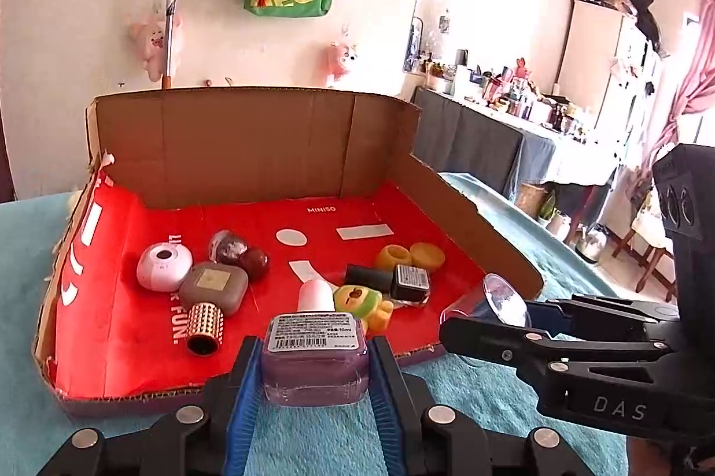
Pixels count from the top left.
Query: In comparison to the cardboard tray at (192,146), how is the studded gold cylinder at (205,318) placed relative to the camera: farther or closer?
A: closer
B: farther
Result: A: closer
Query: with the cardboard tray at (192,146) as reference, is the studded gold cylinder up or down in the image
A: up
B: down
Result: B: down
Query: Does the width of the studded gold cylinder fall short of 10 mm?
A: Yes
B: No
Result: B: No
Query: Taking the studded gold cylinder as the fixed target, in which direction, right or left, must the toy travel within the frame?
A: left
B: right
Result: A: left
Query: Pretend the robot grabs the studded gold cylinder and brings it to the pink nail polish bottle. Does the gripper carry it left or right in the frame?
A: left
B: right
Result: B: right
